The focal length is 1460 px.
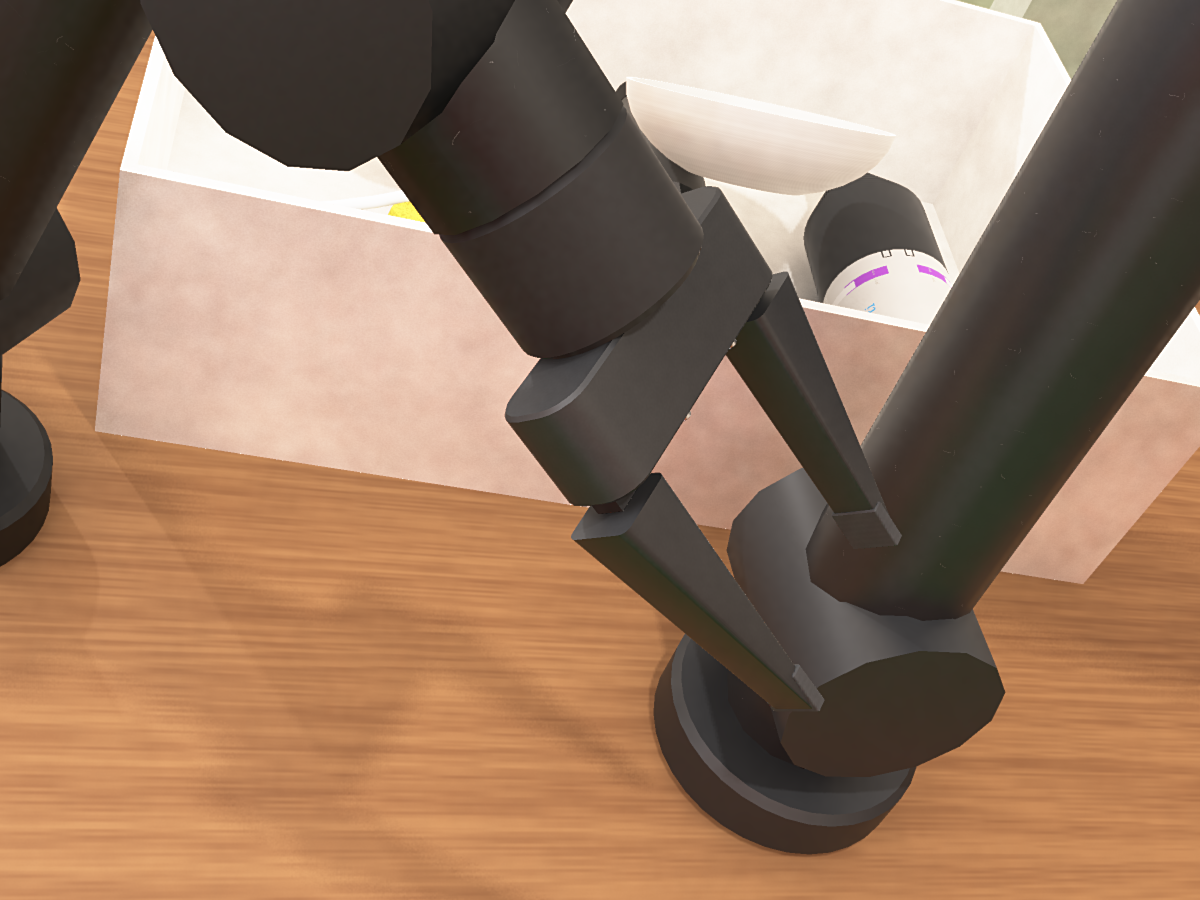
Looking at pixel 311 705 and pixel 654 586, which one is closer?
pixel 654 586

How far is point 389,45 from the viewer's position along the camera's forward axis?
348 mm

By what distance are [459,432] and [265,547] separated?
4.69 inches

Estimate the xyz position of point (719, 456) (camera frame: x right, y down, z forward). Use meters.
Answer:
(0.067, 0.004, 0.815)

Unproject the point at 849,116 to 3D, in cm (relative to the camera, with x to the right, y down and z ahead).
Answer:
(19.2, -25.7, 112.6)

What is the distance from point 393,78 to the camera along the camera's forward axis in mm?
353

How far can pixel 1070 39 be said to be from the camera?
1.983 meters

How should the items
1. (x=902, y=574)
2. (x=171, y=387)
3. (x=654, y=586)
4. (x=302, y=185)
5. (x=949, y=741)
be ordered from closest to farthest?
(x=654, y=586)
(x=902, y=574)
(x=949, y=741)
(x=171, y=387)
(x=302, y=185)

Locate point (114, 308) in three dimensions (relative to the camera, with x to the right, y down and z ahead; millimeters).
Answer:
(-235, -69, 708)

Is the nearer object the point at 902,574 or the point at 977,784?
the point at 902,574

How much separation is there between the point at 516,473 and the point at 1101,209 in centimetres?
40.0

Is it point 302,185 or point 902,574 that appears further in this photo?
point 302,185

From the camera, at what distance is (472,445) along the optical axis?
795 mm

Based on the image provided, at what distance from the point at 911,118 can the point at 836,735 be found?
62.6 centimetres

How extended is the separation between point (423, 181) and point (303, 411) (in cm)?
39.1

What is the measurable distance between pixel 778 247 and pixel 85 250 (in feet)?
1.602

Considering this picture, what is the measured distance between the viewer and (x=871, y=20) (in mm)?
1068

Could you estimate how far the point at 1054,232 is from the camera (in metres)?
0.504

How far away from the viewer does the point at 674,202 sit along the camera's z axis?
41.7cm

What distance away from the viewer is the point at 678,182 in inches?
36.49

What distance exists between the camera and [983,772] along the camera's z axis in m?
0.791

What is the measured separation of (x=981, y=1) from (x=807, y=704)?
343.2 centimetres

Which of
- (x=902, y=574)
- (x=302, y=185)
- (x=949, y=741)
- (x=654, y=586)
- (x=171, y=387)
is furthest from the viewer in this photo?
(x=302, y=185)
